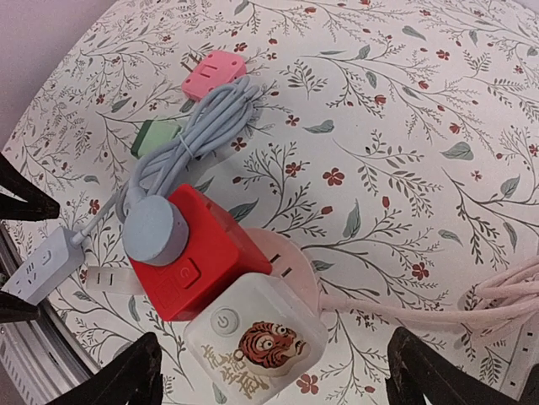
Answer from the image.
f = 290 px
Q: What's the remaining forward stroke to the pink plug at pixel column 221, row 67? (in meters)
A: Roughly 0.252 m.
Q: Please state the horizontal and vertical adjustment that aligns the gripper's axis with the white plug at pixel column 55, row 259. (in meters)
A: Left 0.226 m, down 0.068 m.
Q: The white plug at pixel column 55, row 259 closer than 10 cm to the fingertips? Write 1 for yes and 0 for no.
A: 0
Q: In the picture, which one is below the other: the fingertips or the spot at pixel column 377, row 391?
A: The spot at pixel column 377, row 391.
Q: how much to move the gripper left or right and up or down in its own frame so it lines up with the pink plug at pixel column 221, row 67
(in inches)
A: Left 2.0 in, up 3.9 in.
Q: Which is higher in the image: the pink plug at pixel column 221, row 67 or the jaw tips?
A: The pink plug at pixel column 221, row 67.
